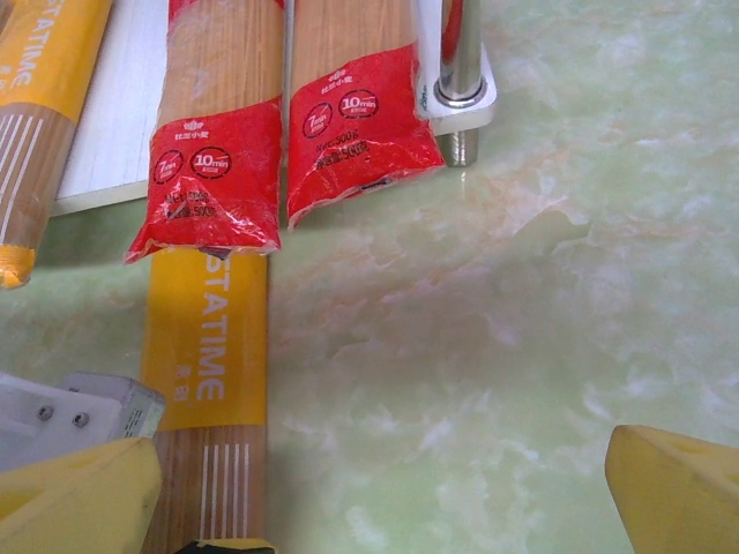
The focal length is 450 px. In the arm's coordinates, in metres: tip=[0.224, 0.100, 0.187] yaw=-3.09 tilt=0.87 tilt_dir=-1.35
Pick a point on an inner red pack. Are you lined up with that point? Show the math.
Inner red pack: at (360, 139)
Spot straight below the gripper: (443, 469)
Gap right in the picture: about -0.021 m
Gap up in the picture: about 0.145 m
Picture right, in the arm's axes = (cos(yaw), sin(yaw)) = (cos(-3.09), sin(-3.09)) = (-0.999, -0.052)
Picture up, in the arm's axes = (-sin(yaw), cos(yaw)) = (0.052, -0.999)
Move = gap right * picture right + gap up * picture up = -0.021 * (-0.999, -0.052) + 0.145 * (0.052, -0.999) = (0.029, -0.144) m
Goal = tip + move = (0.224, 0.100) + (0.029, -0.144) = (0.253, -0.044) m
Distance to move = sqrt(0.029^2 + (-0.144)^2) = 0.147 m
Lined up (within 0.02 m)? 0.147 >= 0.02, so no
